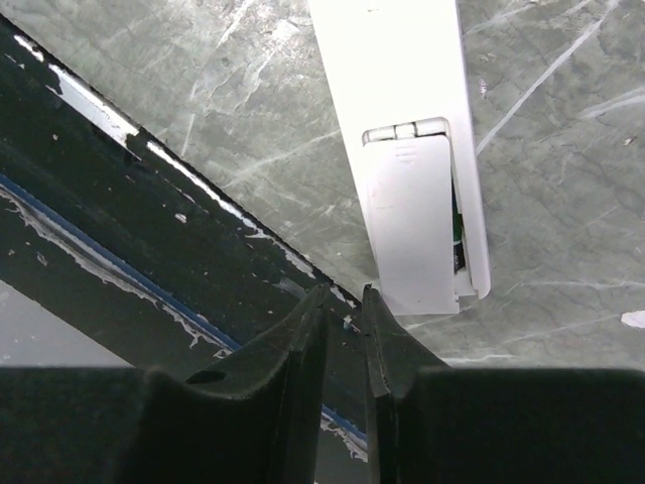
How far from the point at (217, 143) is the point at (616, 92) (m)? 0.127 m
camera to the point at (13, 276) distance pls
[m] 0.216 m
Which of these is closer to the viewer: the point at (217, 143) or the point at (621, 53)? The point at (621, 53)
Say which is more distant from the camera: the point at (277, 143) or the point at (616, 92). The point at (277, 143)
Can you tell if the point at (544, 148) is more than 0.061 m away from the camera? Return a boolean. True
Estimate the camera's range to the point at (436, 255). [m] 0.136 m
